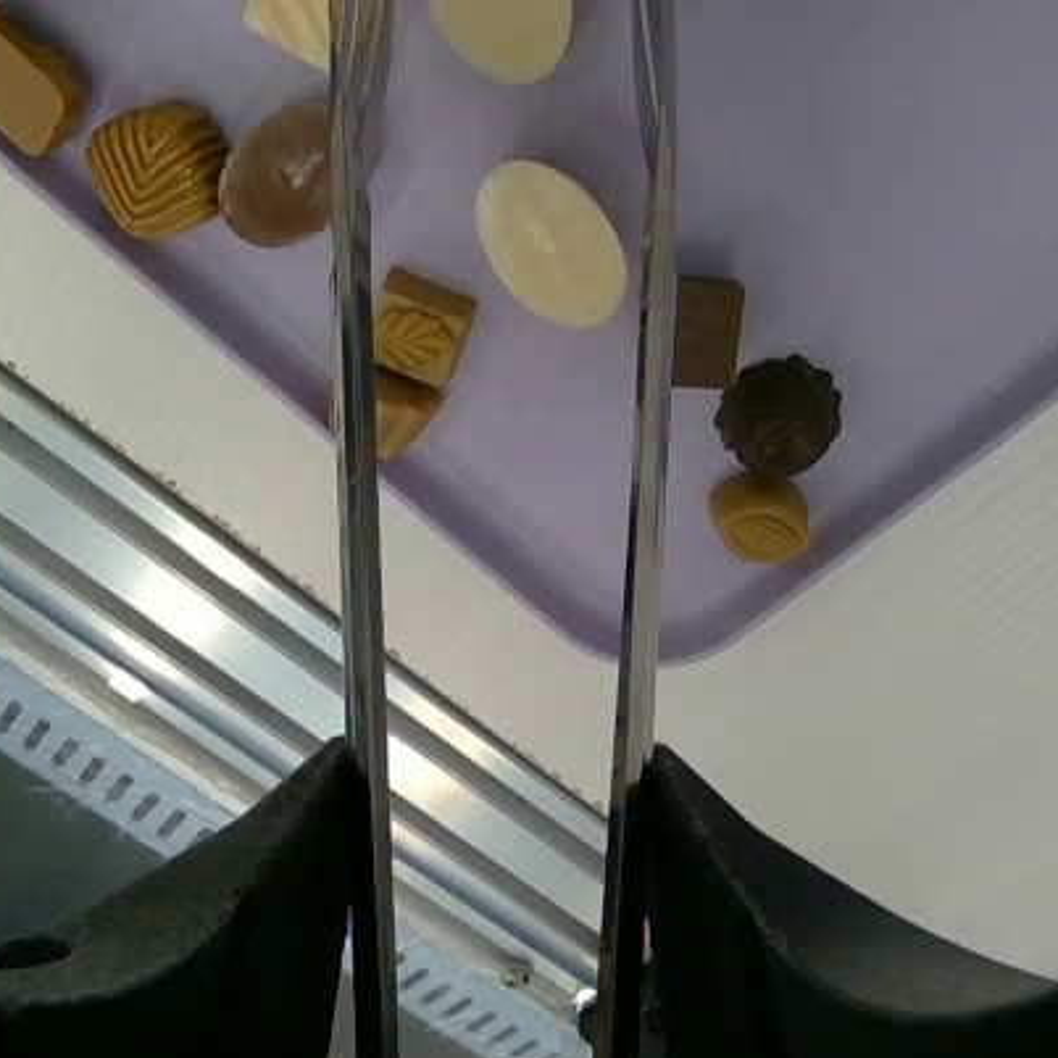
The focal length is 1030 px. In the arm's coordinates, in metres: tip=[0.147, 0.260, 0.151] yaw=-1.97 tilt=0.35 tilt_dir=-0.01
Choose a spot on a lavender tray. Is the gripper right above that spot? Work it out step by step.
Lavender tray: pixel (961, 196)
Going straight down, the gripper lands at: (582, 428)
Gap right in the picture ~ 0.080 m
Gap up in the picture ~ 0.059 m
Picture right, in the arm's axes = (cos(yaw), sin(yaw)) = (cos(-1.97), sin(-1.97)) = (-0.389, -0.921)
Picture up, in the arm's axes = (-sin(yaw), cos(yaw)) = (0.921, -0.389)
Move = gap right * picture right + gap up * picture up = 0.080 * (-0.389, -0.921) + 0.059 * (0.921, -0.389) = (0.023, -0.097) m
Goal = tip + move = (0.147, 0.260) + (0.023, -0.097) = (0.170, 0.163) m
Distance to move = sqrt(0.023**2 + (-0.097)**2) = 0.100 m
Lined up (within 0.02 m)? 0.100 >= 0.02, so no
